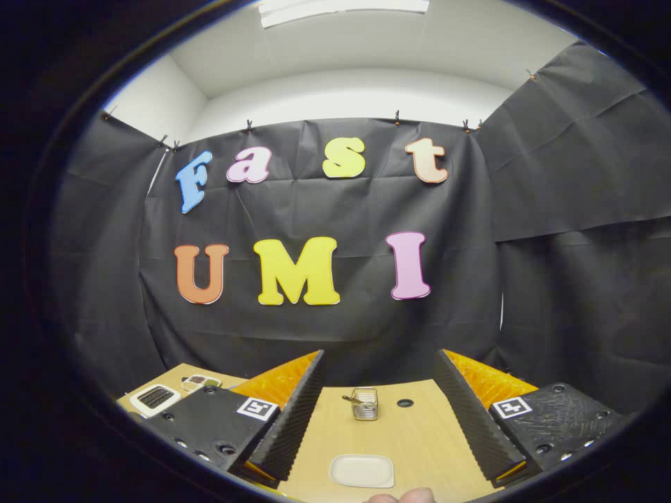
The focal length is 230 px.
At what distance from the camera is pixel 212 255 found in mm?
963

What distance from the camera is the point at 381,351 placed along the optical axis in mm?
848

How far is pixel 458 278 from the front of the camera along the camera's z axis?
84.6 centimetres

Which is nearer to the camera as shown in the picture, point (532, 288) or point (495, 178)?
point (532, 288)

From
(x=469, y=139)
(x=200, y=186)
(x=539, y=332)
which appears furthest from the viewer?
(x=200, y=186)

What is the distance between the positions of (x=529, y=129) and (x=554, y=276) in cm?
65.6

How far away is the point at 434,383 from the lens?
65.4cm

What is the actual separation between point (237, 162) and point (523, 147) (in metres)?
1.308

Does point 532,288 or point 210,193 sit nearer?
point 532,288

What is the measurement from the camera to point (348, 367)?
846mm

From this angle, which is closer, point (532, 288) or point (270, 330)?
point (532, 288)

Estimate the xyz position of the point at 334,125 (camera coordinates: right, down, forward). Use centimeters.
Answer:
(-4.5, -73.6, 98.2)

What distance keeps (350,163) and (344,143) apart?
0.135 m

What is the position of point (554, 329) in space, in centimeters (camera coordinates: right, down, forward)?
(71.7, 31.2, 43.4)

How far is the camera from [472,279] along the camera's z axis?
82.4 centimetres

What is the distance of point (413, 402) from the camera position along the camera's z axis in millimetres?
554

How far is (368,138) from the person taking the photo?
3.188 ft

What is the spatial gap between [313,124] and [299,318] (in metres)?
1.067

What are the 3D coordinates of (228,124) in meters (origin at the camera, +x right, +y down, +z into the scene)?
(-0.725, -0.884, 1.048)

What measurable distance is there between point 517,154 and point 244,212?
1214mm

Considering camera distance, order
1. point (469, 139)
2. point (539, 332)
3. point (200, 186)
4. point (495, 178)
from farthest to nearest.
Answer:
point (200, 186) → point (469, 139) → point (495, 178) → point (539, 332)

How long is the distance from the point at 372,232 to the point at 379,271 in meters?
0.188

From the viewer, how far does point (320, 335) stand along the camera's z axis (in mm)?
872
